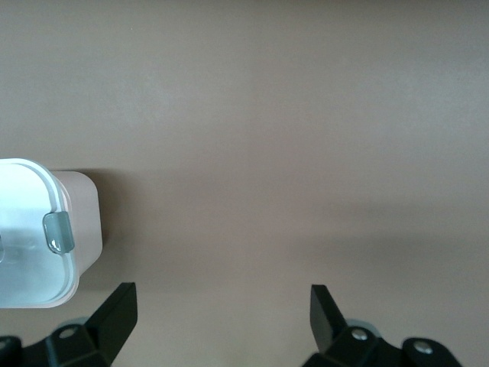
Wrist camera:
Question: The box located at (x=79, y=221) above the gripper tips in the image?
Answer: Yes.

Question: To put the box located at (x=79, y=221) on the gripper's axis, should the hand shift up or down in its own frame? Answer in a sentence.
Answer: In the gripper frame, pointing straight at the box located at (x=79, y=221) requires the gripper to move down.

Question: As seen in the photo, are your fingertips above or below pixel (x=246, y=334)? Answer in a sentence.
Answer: In the photo, the fingertips are above pixel (x=246, y=334).

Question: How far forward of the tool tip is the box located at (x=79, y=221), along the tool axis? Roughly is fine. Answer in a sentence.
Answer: The forward offset of the box located at (x=79, y=221) from the gripper's fingertips along the gripper's axis is 33 centimeters.

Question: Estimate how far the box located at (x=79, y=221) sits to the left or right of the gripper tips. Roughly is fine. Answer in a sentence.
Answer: I need to move sideways to line up with the box located at (x=79, y=221), and the move is 27 centimeters to the left.

